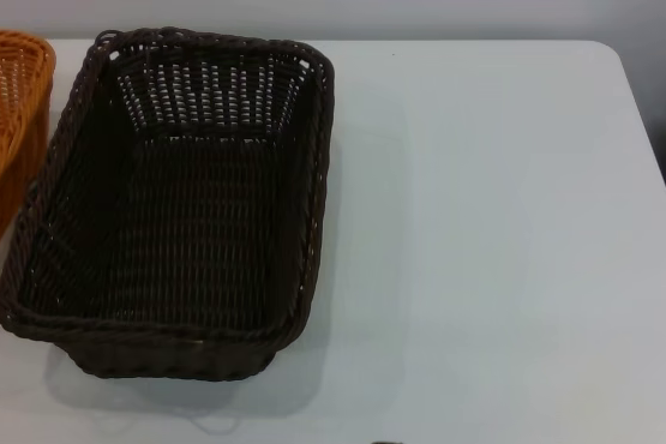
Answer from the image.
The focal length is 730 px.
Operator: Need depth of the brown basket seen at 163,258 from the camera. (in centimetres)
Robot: I'd say 57.8 centimetres.
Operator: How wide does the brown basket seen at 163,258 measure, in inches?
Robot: It's about 7.9 inches across.
